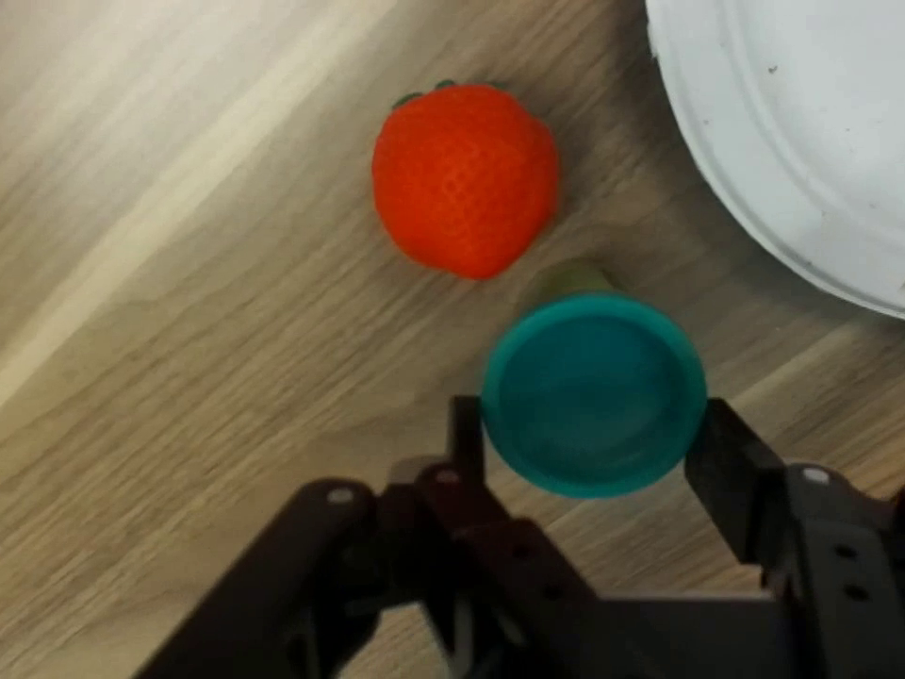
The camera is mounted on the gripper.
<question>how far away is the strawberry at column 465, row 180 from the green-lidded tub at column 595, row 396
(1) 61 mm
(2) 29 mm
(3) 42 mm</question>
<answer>1</answer>
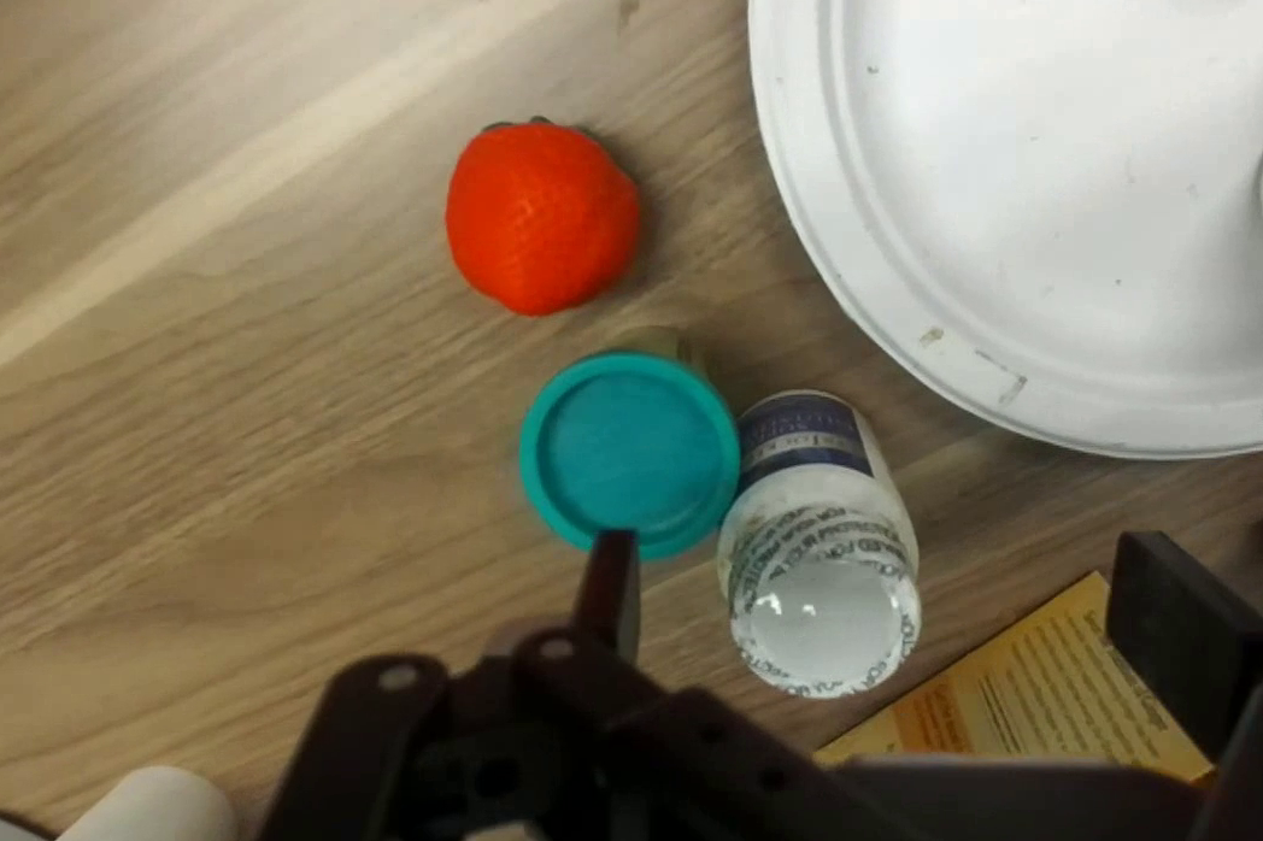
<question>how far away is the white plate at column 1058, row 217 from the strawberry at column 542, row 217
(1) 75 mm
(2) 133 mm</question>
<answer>2</answer>
